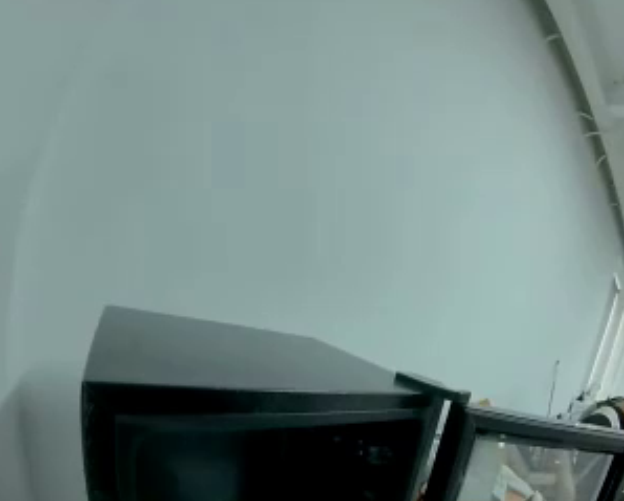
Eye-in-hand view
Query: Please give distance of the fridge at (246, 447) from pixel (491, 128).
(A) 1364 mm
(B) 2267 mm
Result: (A) 1364 mm
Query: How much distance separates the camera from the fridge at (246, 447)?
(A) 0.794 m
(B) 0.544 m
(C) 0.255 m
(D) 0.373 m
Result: (B) 0.544 m
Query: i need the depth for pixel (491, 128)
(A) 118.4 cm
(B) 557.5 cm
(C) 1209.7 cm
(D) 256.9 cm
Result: (A) 118.4 cm
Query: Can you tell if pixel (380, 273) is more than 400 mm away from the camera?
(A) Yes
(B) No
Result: (A) Yes
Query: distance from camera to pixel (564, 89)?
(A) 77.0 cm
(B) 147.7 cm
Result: (B) 147.7 cm
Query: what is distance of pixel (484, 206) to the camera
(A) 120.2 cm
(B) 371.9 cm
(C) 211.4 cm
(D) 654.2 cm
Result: (A) 120.2 cm
